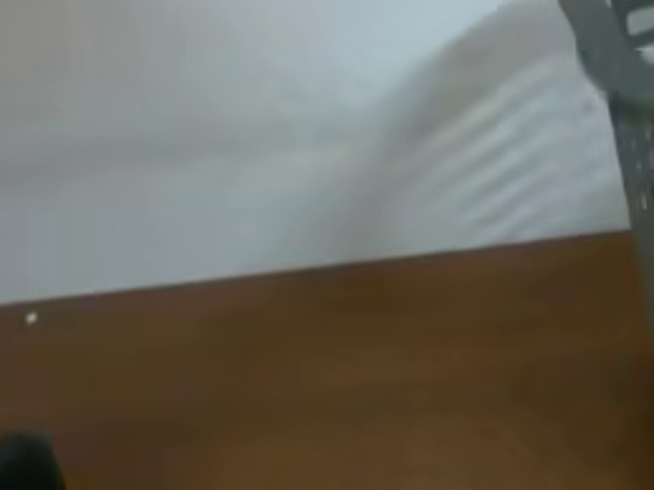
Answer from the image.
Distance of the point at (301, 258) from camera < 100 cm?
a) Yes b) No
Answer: a
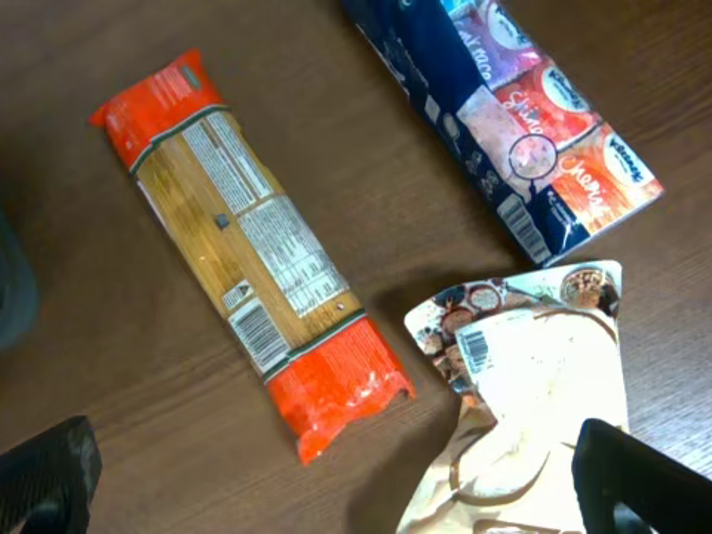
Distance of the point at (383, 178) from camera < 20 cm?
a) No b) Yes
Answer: a
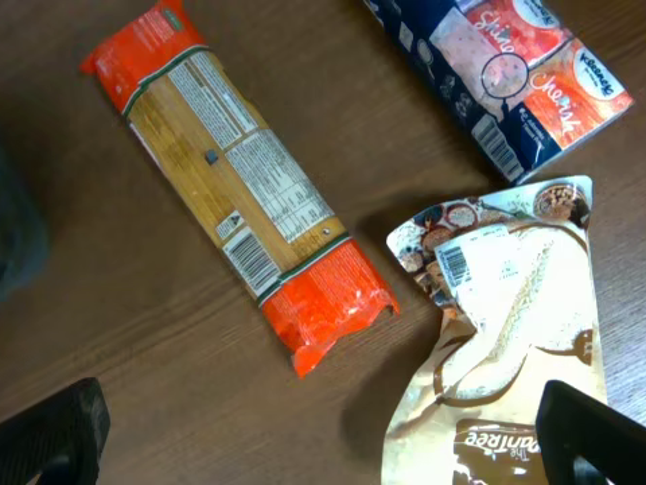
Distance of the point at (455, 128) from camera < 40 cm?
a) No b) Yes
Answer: b
